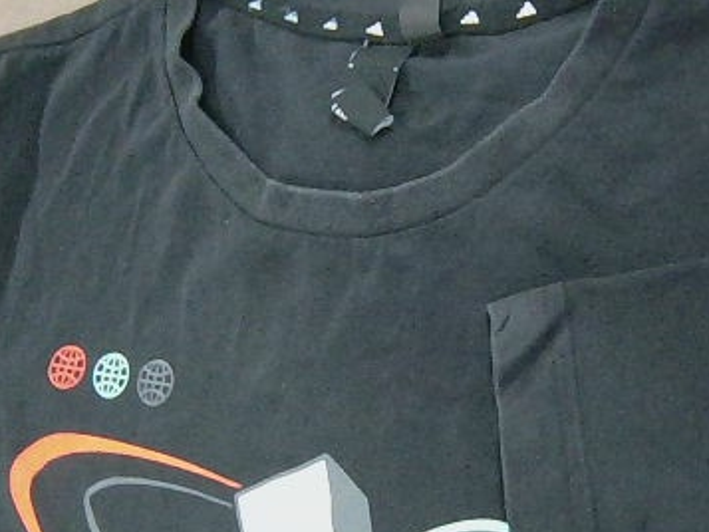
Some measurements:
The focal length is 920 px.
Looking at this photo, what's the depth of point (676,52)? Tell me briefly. Around 0.285 m.
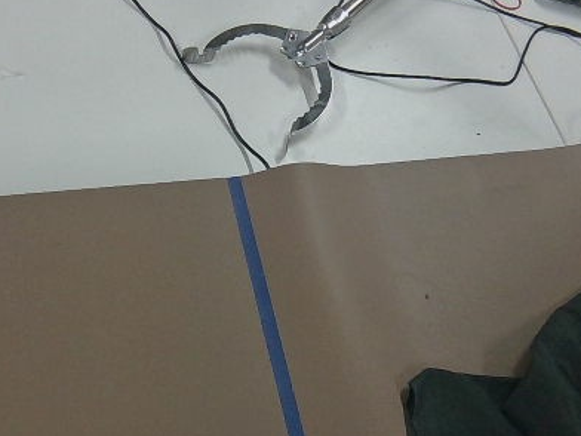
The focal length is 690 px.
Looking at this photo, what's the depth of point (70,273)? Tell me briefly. Around 0.447 m.
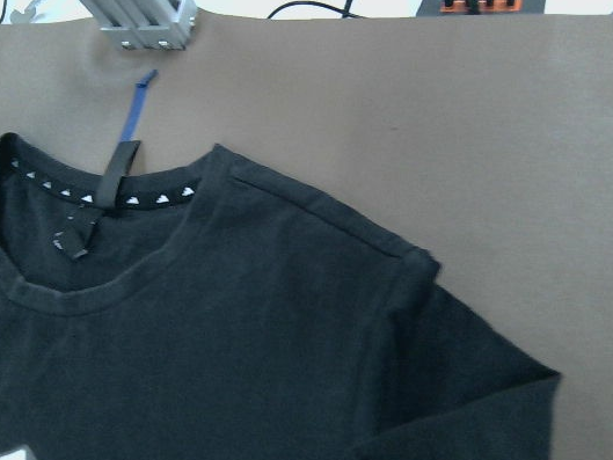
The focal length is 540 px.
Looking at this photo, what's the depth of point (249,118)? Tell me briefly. Around 0.347 m.
